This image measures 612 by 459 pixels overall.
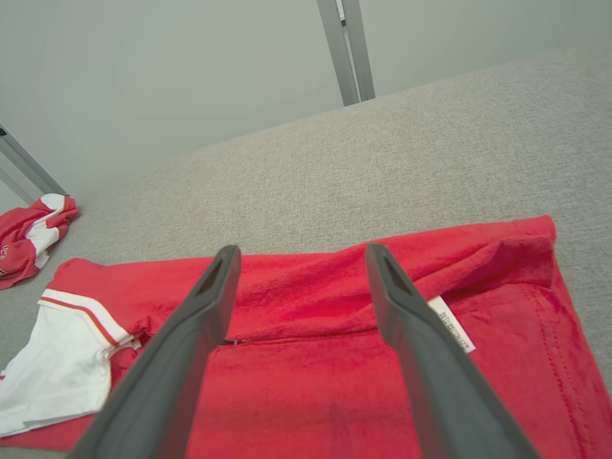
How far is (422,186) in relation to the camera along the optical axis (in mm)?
266

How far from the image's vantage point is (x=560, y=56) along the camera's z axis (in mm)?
372

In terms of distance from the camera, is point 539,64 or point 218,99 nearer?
point 539,64

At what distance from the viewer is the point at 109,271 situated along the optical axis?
0.304 m

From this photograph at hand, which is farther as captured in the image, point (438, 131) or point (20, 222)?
point (20, 222)

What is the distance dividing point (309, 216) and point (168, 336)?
22.0 centimetres

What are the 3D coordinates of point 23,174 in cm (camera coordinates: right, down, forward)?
(-86.3, -16.7, 89.7)

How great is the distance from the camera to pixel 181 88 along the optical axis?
2.487 ft

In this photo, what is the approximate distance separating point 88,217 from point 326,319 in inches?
17.04

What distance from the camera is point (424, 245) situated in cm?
19.9

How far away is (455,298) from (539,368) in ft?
0.157

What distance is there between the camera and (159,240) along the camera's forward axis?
338mm

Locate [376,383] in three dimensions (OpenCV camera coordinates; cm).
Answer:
(3.8, 8.3, 17.1)

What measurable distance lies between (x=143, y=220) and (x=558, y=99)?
0.464m

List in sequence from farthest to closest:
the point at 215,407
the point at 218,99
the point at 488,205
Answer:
the point at 218,99, the point at 488,205, the point at 215,407

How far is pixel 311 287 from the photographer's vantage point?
218mm

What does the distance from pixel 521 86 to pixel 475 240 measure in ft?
0.859

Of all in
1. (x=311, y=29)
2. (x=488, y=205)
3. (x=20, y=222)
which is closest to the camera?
(x=488, y=205)

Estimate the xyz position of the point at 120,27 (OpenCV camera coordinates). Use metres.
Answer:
(-0.417, -0.457, 0.670)

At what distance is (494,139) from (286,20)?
0.547 m

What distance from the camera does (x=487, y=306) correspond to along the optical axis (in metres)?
0.169

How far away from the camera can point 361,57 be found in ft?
2.242

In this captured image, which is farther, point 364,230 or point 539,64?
point 539,64
